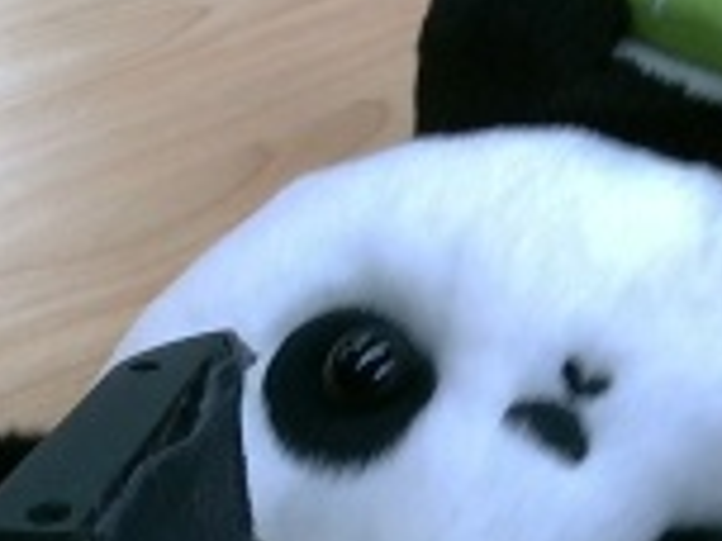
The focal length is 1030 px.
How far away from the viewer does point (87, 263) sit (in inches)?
10.11

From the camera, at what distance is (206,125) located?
0.30 metres

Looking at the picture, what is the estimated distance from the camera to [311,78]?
320mm

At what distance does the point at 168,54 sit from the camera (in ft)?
1.04

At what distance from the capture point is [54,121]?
11.44 inches

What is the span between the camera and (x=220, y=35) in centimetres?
32.8

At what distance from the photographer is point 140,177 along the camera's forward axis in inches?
11.01

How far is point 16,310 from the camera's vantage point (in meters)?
0.24

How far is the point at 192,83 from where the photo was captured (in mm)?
310

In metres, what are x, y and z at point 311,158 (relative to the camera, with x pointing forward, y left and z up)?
(0.294, 0.013, 0.030)
